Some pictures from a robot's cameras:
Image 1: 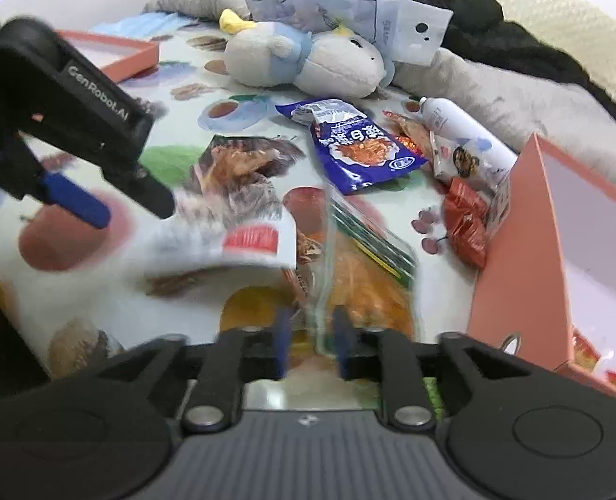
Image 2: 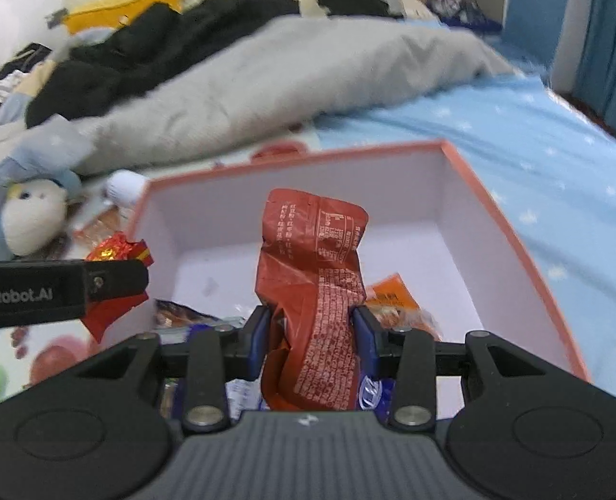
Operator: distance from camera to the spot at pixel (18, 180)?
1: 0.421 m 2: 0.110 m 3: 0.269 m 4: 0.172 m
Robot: 1: 0.421 m
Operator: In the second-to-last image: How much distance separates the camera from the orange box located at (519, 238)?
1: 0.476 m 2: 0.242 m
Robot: 2: 0.242 m
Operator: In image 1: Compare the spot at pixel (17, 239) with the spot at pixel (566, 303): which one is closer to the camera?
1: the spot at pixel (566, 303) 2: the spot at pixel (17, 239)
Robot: 1: the spot at pixel (566, 303)
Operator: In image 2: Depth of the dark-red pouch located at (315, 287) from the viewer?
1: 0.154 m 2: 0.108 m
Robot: 1: 0.154 m
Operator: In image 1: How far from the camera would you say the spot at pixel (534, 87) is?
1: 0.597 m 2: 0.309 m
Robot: 1: 0.597 m
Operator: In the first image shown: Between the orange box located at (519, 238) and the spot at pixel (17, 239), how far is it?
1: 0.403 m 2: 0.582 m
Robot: 1: 0.403 m
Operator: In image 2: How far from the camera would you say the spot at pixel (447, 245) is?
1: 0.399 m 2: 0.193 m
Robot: 1: 0.399 m
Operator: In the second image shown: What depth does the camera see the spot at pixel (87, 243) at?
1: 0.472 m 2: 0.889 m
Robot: 1: 0.472 m
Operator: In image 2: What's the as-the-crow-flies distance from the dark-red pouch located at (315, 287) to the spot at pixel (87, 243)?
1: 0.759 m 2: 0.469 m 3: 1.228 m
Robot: 2: 0.469 m
